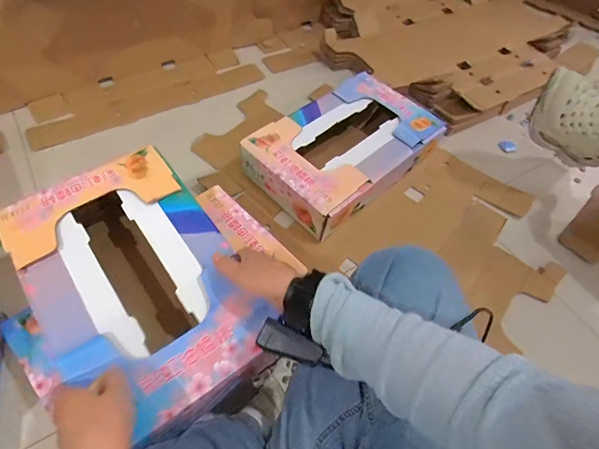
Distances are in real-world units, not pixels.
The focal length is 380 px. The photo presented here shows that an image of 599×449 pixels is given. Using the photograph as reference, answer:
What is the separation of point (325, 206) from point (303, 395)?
351 mm

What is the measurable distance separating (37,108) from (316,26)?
0.845 m

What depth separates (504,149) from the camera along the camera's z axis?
3.212 feet

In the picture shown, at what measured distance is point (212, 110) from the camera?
3.146 feet

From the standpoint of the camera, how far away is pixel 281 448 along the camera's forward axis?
458 mm

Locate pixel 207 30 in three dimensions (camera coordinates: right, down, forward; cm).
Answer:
(-27.2, -57.6, 110.8)

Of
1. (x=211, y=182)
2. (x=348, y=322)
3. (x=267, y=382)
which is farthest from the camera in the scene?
(x=211, y=182)

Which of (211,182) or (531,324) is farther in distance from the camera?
(211,182)

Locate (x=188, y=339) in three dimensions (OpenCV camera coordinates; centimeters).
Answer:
(-13.5, 13.9, 45.6)

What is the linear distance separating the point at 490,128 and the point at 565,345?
1.848 ft

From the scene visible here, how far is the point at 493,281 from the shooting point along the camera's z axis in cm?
76.2

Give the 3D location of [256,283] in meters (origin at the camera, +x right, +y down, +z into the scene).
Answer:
(-0.050, 0.068, 0.434)

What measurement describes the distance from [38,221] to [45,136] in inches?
18.66

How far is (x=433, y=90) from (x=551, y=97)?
1.132 ft

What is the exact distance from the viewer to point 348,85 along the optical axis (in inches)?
35.30

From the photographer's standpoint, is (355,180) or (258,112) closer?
(355,180)

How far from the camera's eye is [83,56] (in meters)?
0.951

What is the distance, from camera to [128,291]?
22.48 inches

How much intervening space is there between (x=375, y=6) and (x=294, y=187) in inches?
30.82

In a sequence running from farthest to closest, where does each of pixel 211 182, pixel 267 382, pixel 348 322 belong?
pixel 211 182
pixel 267 382
pixel 348 322

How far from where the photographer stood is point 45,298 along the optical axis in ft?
1.557

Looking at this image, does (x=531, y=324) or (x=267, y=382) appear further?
(x=531, y=324)

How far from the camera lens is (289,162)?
752 mm
